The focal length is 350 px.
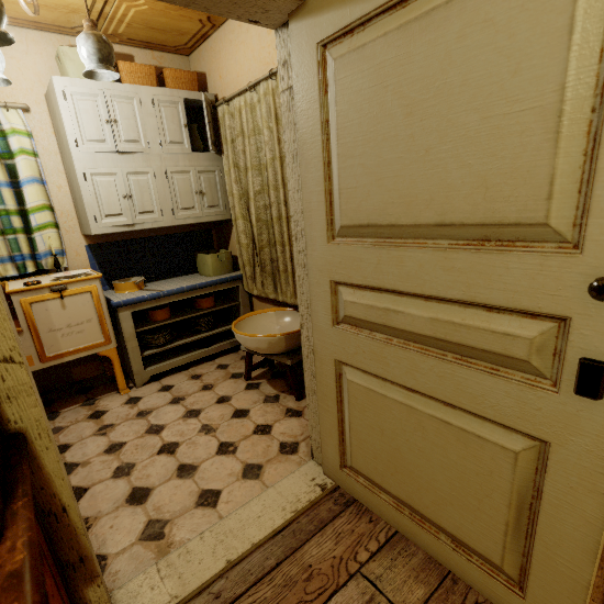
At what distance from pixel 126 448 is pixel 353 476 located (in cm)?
153

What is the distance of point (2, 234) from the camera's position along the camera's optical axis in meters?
2.77

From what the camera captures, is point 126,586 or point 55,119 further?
point 55,119

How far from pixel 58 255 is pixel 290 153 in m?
2.55

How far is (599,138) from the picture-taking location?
0.78 meters

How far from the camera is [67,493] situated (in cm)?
99

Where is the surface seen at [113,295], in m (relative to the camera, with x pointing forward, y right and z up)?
(3.07, -1.68, 0.05)

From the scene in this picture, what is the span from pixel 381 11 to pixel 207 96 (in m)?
2.52

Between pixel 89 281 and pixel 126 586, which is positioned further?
pixel 89 281

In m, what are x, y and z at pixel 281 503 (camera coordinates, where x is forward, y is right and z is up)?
(1.72, -0.10, -1.02)

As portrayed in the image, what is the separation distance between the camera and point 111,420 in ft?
8.56

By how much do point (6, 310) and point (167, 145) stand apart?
2662mm

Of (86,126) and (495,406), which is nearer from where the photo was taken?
(495,406)

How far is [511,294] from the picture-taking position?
97 centimetres

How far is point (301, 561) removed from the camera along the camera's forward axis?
1.46 meters

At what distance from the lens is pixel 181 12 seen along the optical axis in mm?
2782

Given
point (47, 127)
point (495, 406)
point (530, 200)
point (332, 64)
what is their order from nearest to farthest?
point (530, 200) < point (495, 406) < point (332, 64) < point (47, 127)

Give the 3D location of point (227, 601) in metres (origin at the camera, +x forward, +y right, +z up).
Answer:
(1.32, -0.29, -1.18)

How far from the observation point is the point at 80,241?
3164 millimetres

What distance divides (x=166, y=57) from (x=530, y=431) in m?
4.12

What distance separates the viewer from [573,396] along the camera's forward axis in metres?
0.92

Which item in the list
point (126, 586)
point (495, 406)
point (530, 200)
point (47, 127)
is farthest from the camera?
point (47, 127)

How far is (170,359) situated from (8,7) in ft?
9.35
